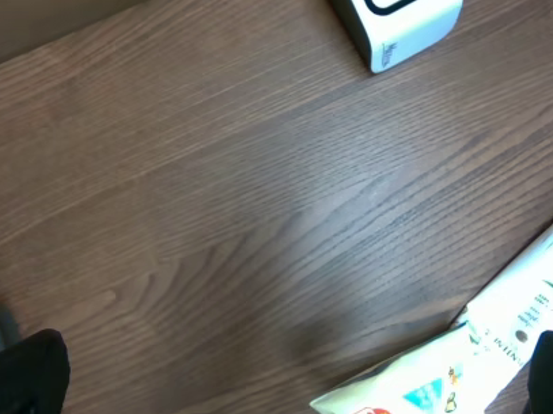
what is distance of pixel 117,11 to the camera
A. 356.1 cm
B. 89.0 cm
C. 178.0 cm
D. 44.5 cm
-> D
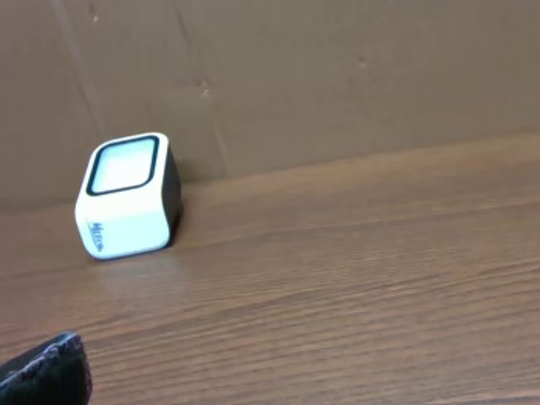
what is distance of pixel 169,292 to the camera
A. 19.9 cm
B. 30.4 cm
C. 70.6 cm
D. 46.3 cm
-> D
